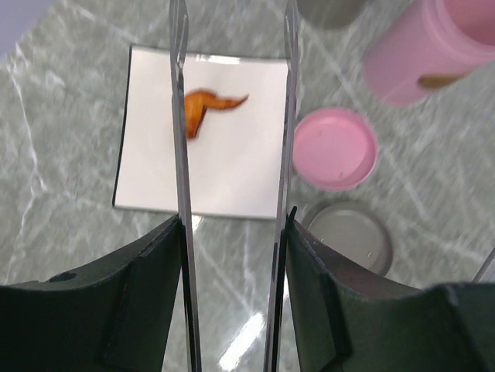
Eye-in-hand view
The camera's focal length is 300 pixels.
The pink lid @ (336, 145) is approximately 0.108 m in width.
In this photo, of the white square plate and the pink container @ (441, 40), the more distant one is the white square plate.
